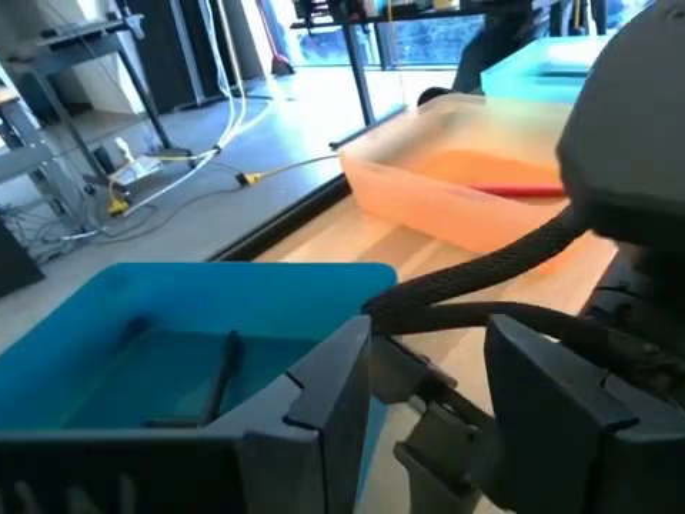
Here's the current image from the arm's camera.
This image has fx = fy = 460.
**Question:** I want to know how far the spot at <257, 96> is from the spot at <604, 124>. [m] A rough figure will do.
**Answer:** Roughly 5.08 m.

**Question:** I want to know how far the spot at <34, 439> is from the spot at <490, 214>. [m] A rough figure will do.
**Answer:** Roughly 0.35 m.

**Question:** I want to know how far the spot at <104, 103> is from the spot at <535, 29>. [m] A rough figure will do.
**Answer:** Roughly 4.41 m.

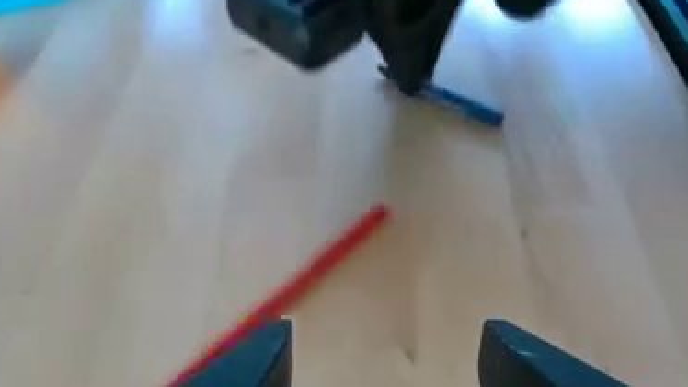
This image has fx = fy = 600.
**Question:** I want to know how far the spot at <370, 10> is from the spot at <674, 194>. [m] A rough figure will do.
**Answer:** Roughly 0.16 m.

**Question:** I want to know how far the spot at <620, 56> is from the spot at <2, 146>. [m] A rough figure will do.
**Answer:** Roughly 0.39 m.

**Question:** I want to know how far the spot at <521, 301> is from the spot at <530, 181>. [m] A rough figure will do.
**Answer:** Roughly 0.07 m.

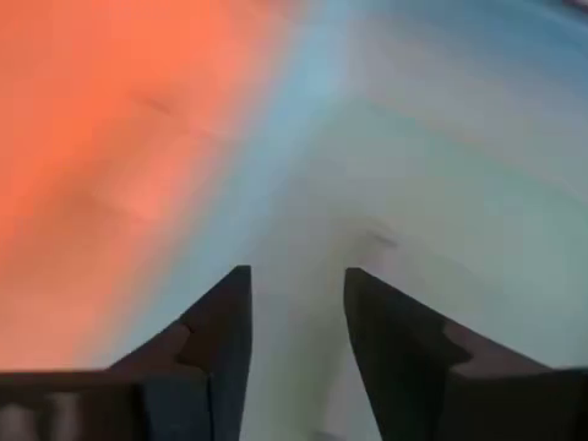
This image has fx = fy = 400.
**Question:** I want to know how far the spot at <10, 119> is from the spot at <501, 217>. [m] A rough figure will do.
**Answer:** Roughly 0.21 m.

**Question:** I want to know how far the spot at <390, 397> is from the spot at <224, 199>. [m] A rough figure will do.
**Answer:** Roughly 0.11 m.

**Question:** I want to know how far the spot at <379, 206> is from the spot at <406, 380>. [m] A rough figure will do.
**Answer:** Roughly 0.10 m.

